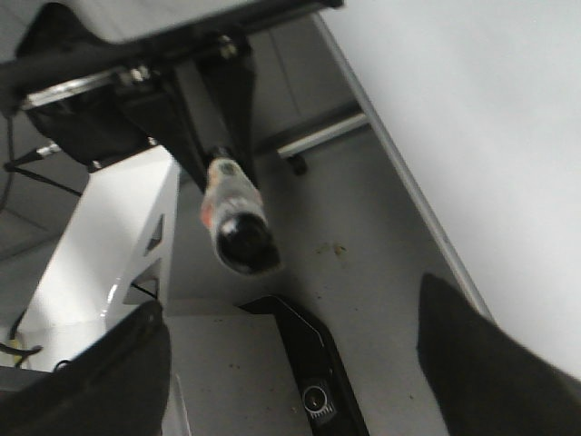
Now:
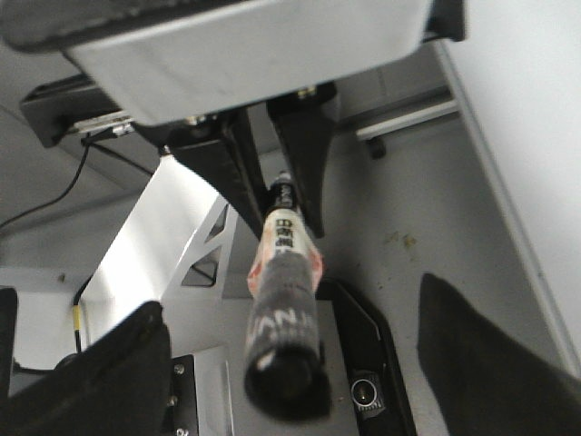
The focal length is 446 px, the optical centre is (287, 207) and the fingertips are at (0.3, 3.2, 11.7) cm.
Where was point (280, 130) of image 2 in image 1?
[210, 91]
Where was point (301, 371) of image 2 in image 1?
[256, 234]
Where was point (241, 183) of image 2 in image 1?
[184, 137]
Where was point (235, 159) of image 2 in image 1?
[178, 114]
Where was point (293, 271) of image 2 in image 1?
[239, 183]
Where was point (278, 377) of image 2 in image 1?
[239, 238]
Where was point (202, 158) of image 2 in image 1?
[150, 115]
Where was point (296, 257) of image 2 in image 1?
[238, 176]
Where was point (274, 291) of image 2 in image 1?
[226, 188]
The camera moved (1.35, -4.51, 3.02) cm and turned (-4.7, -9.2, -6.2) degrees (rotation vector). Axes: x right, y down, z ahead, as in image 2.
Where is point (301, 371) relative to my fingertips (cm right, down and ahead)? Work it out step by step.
Same point in image 1: (256, 234)
Lens distortion: small
With the camera's turn undone = (256, 234) rotated by (4.7, 9.2, 6.2) degrees = (327, 198)
Shift in y = 198 - 371 = -173 px
Pixels from centre = 198 - 207 = -9 px
Depth = (focal length * move down - pixels from centre * move ahead) / shift = (446 * (-4.51) - (-9) * 3.02) / (-173) = (-2011.46 - (-27.18)) / (-173) = -1984.28 / (-173) = 11.5 cm
Right of the camera = (x - centre x) * depth / focal length = (301 - 287) * 11.5 / 446 = 0.4 cm
Down from the camera = (y - centre y) * depth / focal length = (371 - 207) * 11.5 / 446 = 4.2 cm
Offset = (right, down, depth) - fingertips = (0.4, 4.2, 11.5) - (0.3, 3.2, 11.7) = (0.1, 1.0, -0.2) cm
Between the fingers? yes
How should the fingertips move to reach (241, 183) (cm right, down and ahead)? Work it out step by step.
Same point in image 1: (184, 137)
Lens distortion: small
With the camera's turn undone = (184, 137) rotated by (4.7, 9.2, 6.2) degrees = (266, 94)
Shift in y = 94 - 183 = -89 px
Pixels from centre = 94 - 207 = -113 px
Depth = (focal length * move down - pixels from centre * move ahead) / shift = (446 * (-4.51) - (-113) * 3.02) / (-89) = (-2011.46 - (-341.26)) / (-89) = -1670.2 / (-89) = 18.8 cm
Right of the camera = (x - centre x) * depth / focal length = (241 - 287) * 18.8 / 446 = -1.9 cm
Down from the camera = (y - centre y) * depth / focal length = (183 - 207) * 18.8 / 446 = -1.0 cm
Offset = (right, down, depth) - fingertips = (-1.9, -1.0, 18.8) - (0.3, 3.2, 11.7) = (-2.2, -4.2, 7.1) cm
Between the fingers? no
